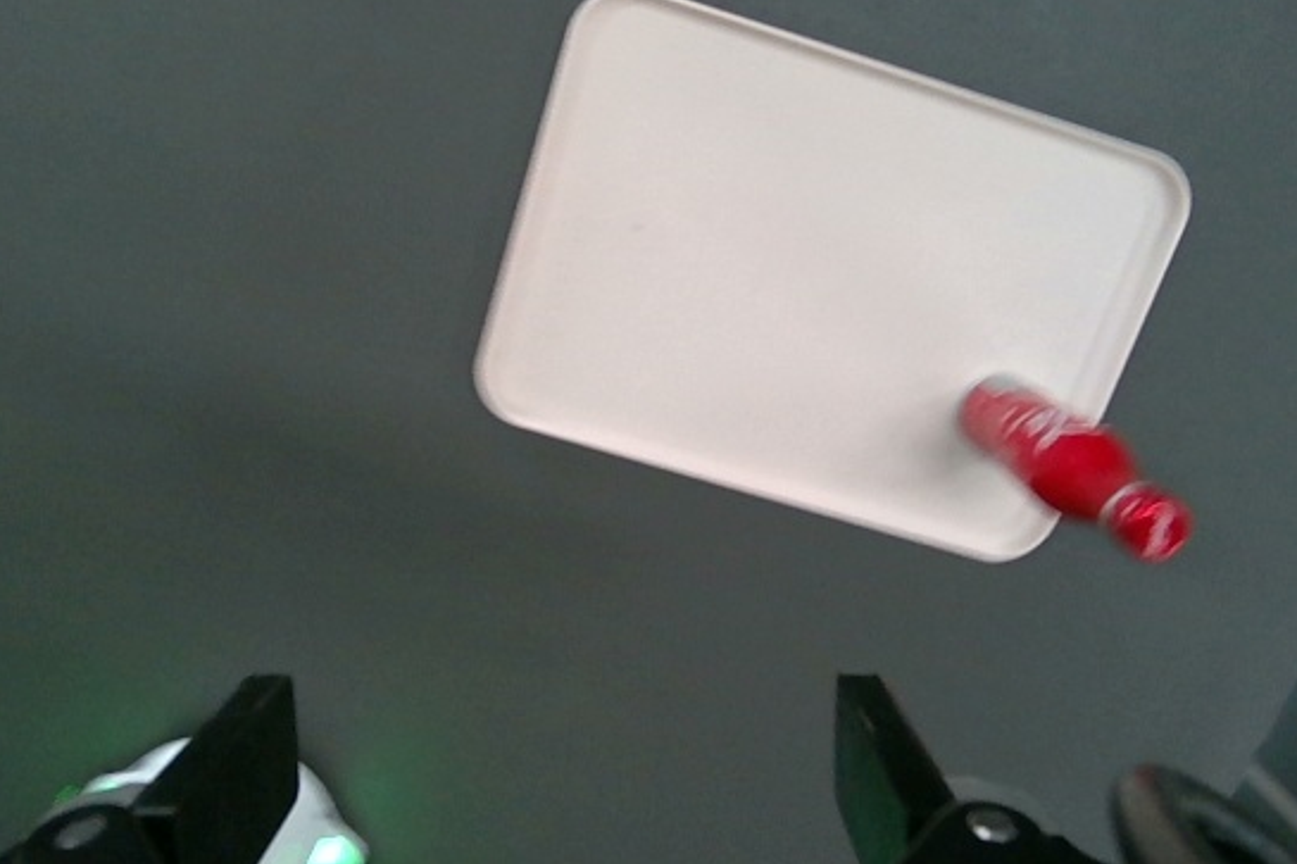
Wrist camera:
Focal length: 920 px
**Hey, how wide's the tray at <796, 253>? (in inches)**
about 10.4 in

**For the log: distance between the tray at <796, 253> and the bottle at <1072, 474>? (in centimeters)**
about 19.8 cm

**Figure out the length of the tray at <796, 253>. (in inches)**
about 14.8 in

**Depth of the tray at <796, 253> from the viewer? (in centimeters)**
about 54.1 cm

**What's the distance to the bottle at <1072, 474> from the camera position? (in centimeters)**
about 41.9 cm

